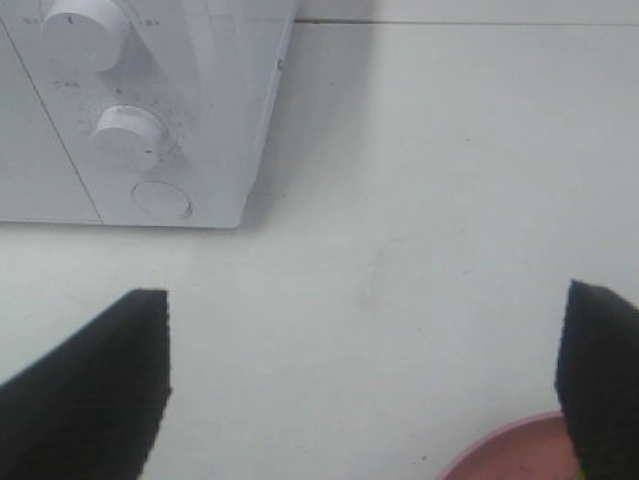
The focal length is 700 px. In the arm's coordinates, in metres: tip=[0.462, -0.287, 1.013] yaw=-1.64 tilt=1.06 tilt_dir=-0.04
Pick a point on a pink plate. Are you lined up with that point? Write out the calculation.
Pink plate: at (489, 476)
Going straight down, the gripper lands: below the image
Error right in the image: about 0.058 m
Error up in the image: about 0.049 m
Image right, in the arm's axes = (cos(yaw), sin(yaw)) = (cos(-1.64), sin(-1.64)) = (-0.069, -0.998)
Image up, in the arm's axes = (-sin(yaw), cos(yaw)) = (0.998, -0.069)
Move = error right * image right + error up * image up = 0.058 * (-0.069, -0.998) + 0.049 * (0.998, -0.069) = (0.045, -0.061) m
Goal = tip + move = (0.462, -0.287) + (0.045, -0.061) = (0.507, -0.348) m
Distance to move = sqrt(0.045^2 + (-0.061)^2) = 0.076 m
Lined up (within 0.02 m)? 0.076 >= 0.02, so no
